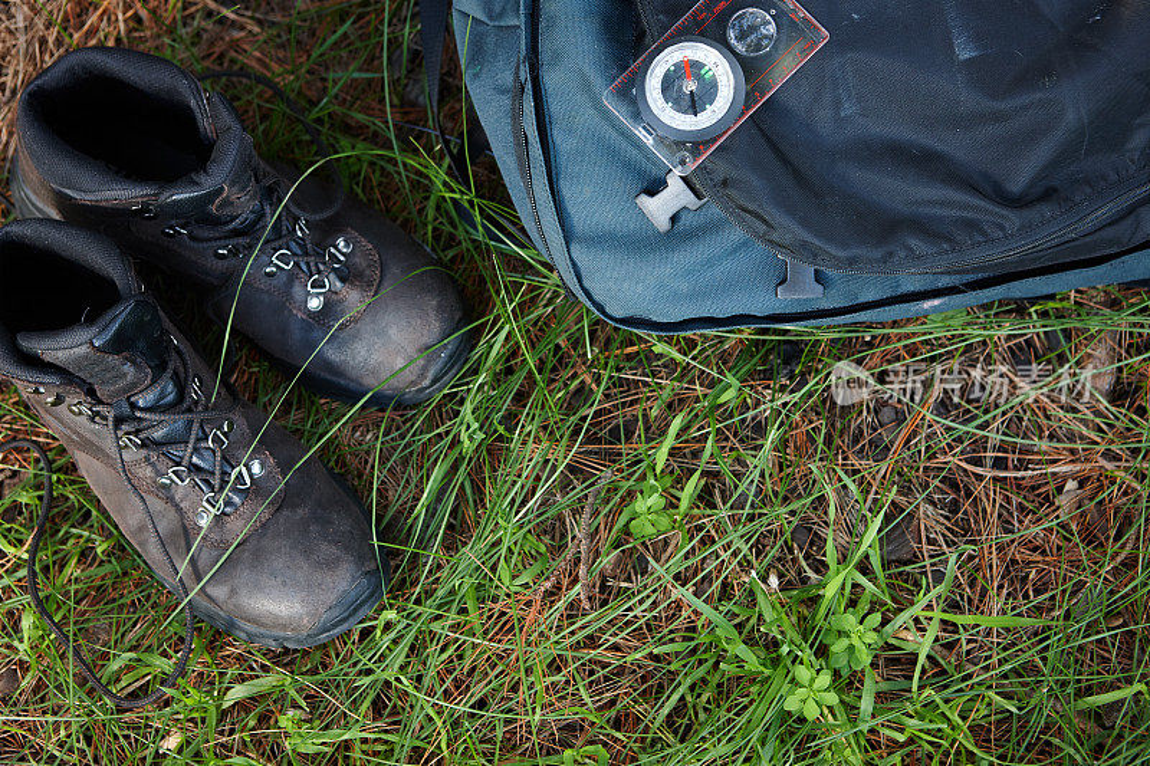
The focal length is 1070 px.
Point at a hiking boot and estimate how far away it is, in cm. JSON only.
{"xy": [239, 224], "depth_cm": 60.0}
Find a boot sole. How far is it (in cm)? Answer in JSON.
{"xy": [289, 370], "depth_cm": 63.7}
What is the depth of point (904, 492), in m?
0.63
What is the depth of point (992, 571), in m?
0.62
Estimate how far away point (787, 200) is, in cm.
51.3
